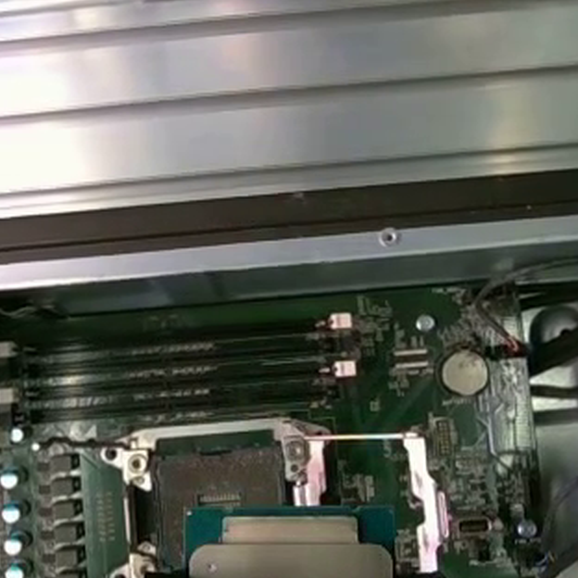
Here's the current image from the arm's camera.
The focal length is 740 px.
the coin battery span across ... 2.2 cm.
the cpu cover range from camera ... 32.3 cm.
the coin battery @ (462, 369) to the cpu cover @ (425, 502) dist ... 6.1 cm.
